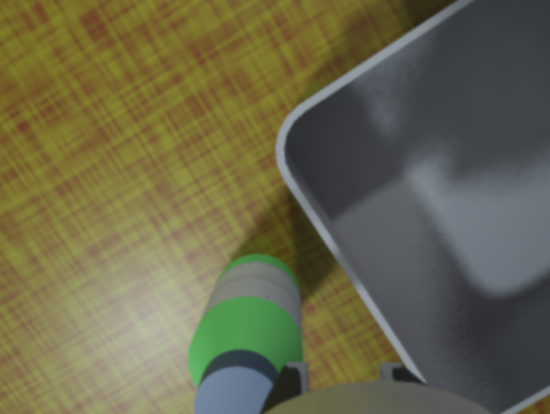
**Which is closer to where the photo was taken from, the point at [547, 365] or the bin at [506, 173]?**
The point at [547, 365] is closer to the camera.

**What's the z-distance of the point at [221, 173] from the camera, in metres?**
About 0.273 meters from the camera.

**How far does the camera sit from the bottle at [244, 342], in metres?**
I'd estimate 0.192 meters.

**Estimate the camera's range to the point at [349, 85]. Answer in metres.**
Approximately 0.259 meters.

**depth of the point at [399, 71]
Answer in metres.**
I'd estimate 0.257 meters.

**What's the camera's distance to the point at [217, 184], in metres?**
0.274 meters or so.

